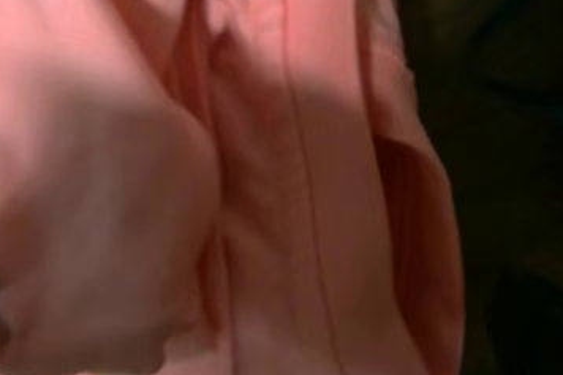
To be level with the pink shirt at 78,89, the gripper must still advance 0.4 inches.
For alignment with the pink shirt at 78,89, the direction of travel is left.
